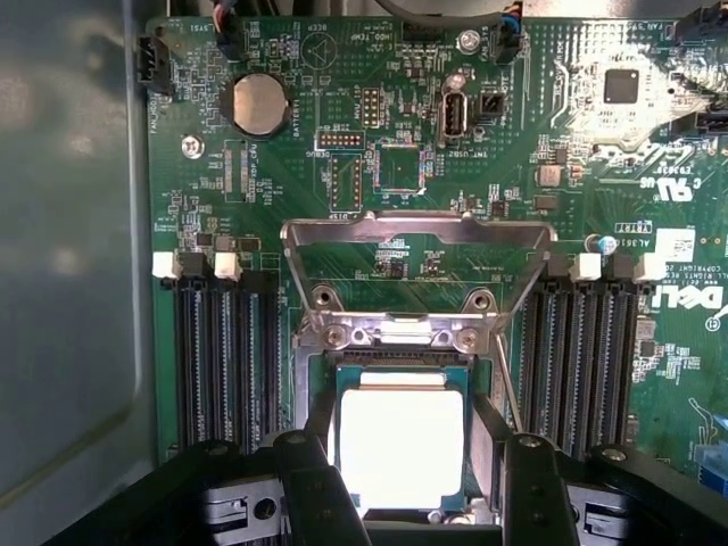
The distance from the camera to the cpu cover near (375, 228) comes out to 10 centimetres.
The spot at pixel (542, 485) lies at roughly 9 centimetres from the camera.
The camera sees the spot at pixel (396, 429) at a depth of 14 centimetres.
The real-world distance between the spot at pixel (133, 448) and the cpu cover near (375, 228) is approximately 12 centimetres.
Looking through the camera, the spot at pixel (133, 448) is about 16 centimetres away.
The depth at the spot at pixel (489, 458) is 12 centimetres.
